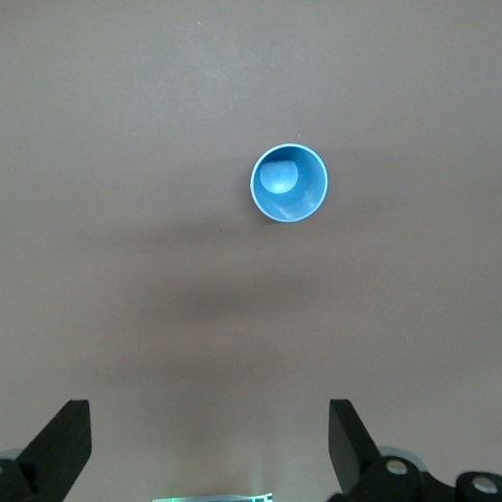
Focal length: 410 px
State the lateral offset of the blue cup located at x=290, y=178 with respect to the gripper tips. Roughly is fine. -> 77 mm to the right.
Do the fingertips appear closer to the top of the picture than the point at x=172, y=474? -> Yes.
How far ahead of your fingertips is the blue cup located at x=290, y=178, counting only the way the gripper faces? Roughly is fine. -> 358 mm.
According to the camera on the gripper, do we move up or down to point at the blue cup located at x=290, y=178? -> Up.
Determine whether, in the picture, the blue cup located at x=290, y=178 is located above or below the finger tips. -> Above.
